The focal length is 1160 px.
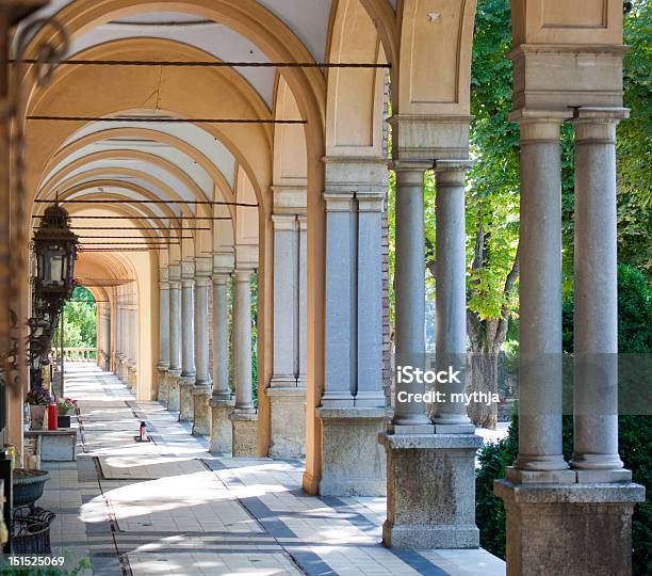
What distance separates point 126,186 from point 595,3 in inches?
901

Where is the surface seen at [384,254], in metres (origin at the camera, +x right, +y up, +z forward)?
(0.74, 0.43, 14.88)

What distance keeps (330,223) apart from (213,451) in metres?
10.8

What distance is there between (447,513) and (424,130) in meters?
3.39

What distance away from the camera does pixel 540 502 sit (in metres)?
7.34

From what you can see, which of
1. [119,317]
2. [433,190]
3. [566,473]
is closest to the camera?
[566,473]

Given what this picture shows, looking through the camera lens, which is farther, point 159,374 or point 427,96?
point 159,374

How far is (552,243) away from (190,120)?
437 inches

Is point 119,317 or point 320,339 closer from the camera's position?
point 320,339

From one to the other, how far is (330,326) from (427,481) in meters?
3.71

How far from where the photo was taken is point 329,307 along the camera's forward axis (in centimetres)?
1342

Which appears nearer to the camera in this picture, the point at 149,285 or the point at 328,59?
the point at 328,59

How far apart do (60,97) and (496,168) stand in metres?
6.75

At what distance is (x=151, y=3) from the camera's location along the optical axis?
44.9 ft

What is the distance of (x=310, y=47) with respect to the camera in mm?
13719

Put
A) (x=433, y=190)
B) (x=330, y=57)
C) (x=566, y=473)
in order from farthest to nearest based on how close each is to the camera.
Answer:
1. (x=433, y=190)
2. (x=330, y=57)
3. (x=566, y=473)

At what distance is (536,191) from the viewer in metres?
7.67

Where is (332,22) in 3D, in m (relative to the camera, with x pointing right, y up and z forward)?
(0.08, 2.97, 13.07)

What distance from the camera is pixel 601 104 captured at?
24.8 feet

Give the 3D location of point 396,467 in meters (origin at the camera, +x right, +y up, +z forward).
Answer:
(0.61, -1.56, 10.09)

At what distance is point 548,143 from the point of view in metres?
7.64

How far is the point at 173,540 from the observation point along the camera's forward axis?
10711mm

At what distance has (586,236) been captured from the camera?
24.8 ft
